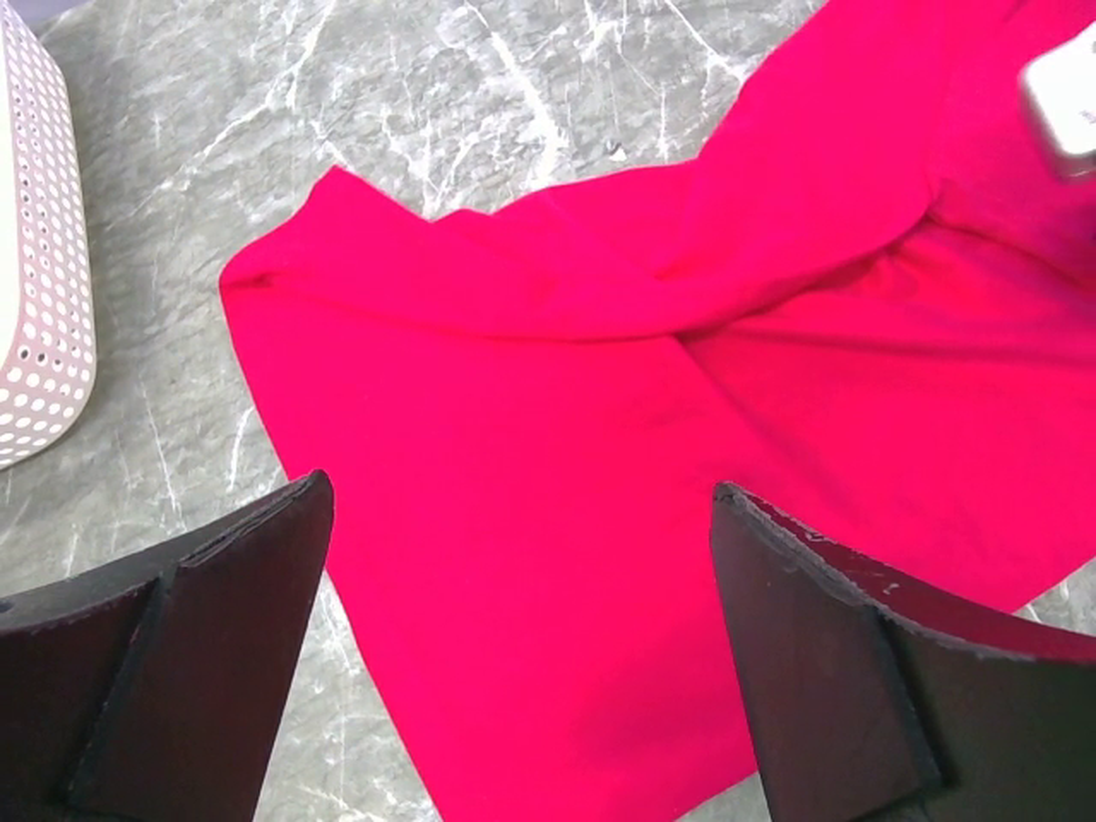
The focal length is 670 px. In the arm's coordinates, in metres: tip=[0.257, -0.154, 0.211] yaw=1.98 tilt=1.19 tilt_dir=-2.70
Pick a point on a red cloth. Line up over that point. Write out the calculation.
Red cloth: pixel (831, 315)
Spot straight below the gripper: (570, 570)
Gap right in the image ≈ 0.138 m
Gap up in the image ≈ 0.131 m
Image right, in the arm's axes = (cos(yaw), sin(yaw)) = (cos(1.98), sin(1.98)) = (-0.398, 0.917)
Image up, in the arm's axes = (-sin(yaw), cos(yaw)) = (-0.917, -0.398)
Move = gap right × image right + gap up × image up = 0.138 × (-0.398, 0.917) + 0.131 × (-0.917, -0.398) = (-0.175, 0.074) m
New position = tip + move = (0.257, -0.154) + (-0.175, 0.074) = (0.082, -0.080) m
Length of the move = √((-0.175)² + 0.074²) = 0.190 m
Lined up before the move (within 0.02 m)? 0.190 ≥ 0.02, so no
